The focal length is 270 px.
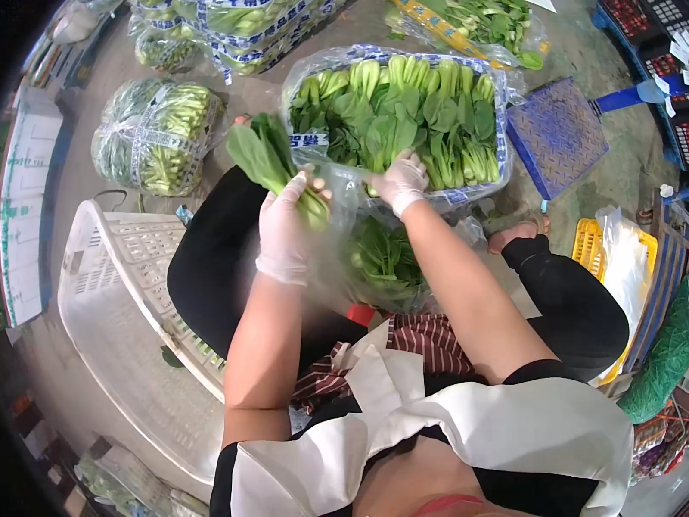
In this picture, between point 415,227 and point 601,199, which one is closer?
point 415,227

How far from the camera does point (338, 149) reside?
1.757 ft

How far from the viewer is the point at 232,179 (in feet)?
1.294

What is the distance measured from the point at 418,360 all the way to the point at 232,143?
377mm

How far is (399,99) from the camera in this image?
455 millimetres

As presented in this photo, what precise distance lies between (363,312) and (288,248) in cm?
43.1

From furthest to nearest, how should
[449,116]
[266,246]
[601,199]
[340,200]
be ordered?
[601,199], [449,116], [340,200], [266,246]

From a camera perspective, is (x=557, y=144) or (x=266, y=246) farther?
(x=557, y=144)

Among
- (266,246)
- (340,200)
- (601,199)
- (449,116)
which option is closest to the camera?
(266,246)

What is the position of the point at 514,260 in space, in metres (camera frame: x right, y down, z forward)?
(0.428, 0.006, 0.571)

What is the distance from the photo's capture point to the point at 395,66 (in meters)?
0.436

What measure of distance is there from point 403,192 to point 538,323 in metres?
0.428

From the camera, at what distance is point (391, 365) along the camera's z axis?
31.1cm

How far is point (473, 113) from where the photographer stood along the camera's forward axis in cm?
48.0

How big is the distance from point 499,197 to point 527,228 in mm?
125

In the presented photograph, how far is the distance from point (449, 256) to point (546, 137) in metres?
0.574

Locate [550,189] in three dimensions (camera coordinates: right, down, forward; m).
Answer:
(0.586, -0.202, 0.571)

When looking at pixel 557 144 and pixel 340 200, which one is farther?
pixel 557 144

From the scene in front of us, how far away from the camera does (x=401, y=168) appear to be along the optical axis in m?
0.461

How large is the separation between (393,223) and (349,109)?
0.266 meters

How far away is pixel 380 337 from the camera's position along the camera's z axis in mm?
409

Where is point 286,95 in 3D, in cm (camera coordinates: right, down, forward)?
(-13.8, -35.1, 49.1)

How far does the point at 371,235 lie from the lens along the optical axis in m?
0.515
